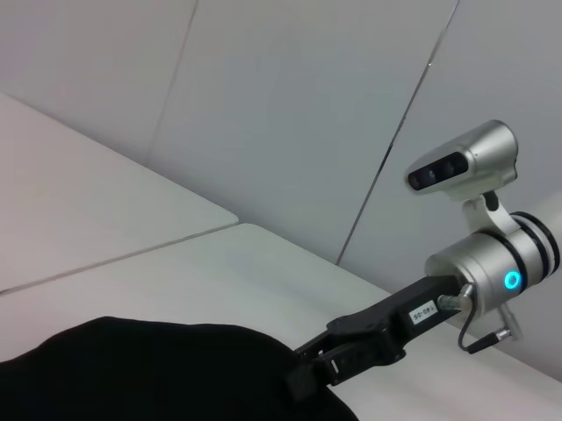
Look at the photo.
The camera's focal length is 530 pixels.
- Depth to the shirt located at x=159, y=373, please.
- 382 mm
- Report the depth value at the point at x=457, y=24.
- 752 mm
- Estimate how far from the lens the point at x=35, y=143 is.
- 793 mm
- What distance is the point at x=429, y=249 from the camera at?
- 806 mm
- How far from the camera would you say the point at x=438, y=368 is?
- 616 mm
- Is the point at x=219, y=173 or the point at x=462, y=287 the nearer one?
- the point at x=462, y=287
- What's the distance from my viewpoint to the point at x=346, y=32?
- 800 mm
